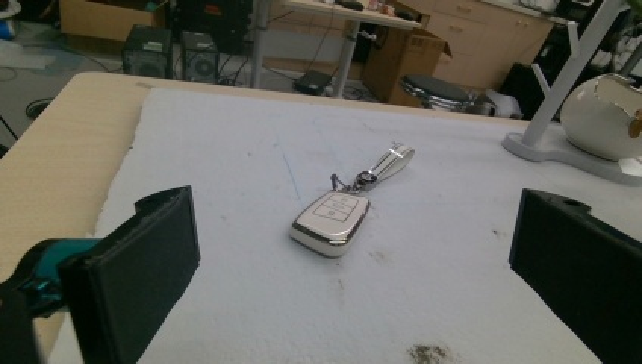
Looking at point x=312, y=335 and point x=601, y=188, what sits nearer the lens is point x=312, y=335.
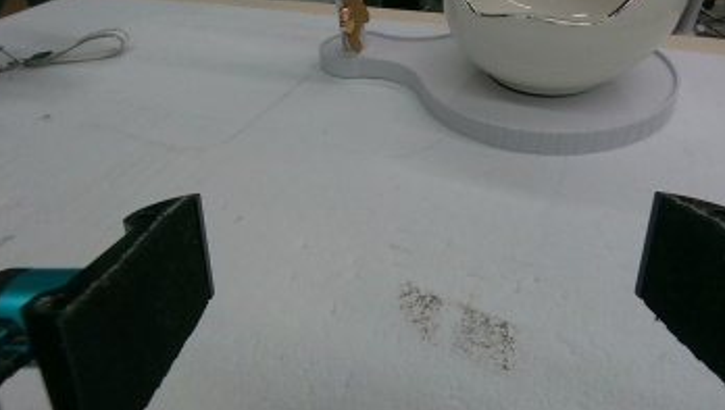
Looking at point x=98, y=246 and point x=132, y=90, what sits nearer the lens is point x=98, y=246.
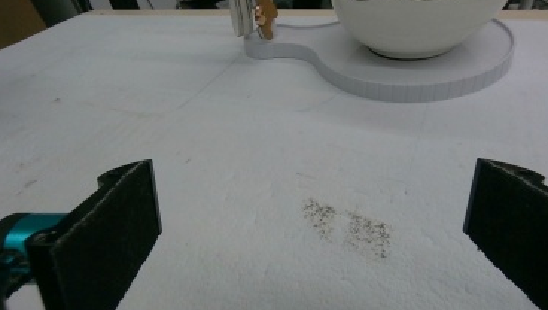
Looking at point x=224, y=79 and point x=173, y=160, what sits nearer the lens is point x=173, y=160.
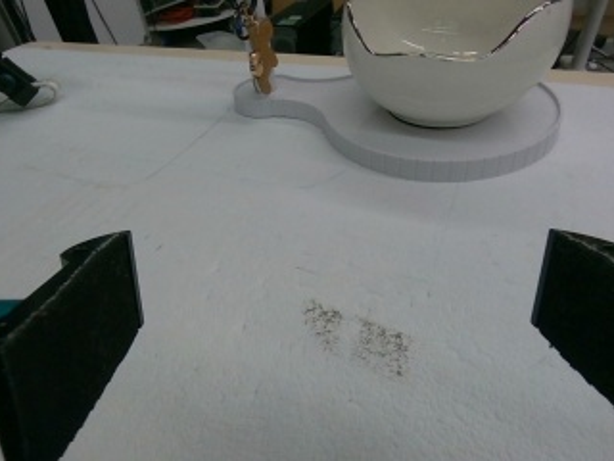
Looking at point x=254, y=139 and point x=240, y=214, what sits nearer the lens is point x=240, y=214.
